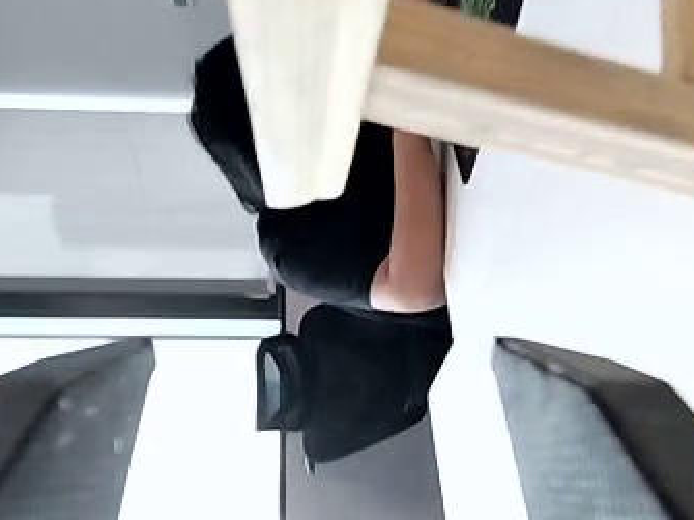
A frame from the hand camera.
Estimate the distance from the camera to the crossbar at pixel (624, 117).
97 mm.
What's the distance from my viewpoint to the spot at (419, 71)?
89 mm.
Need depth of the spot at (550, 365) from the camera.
87 mm.
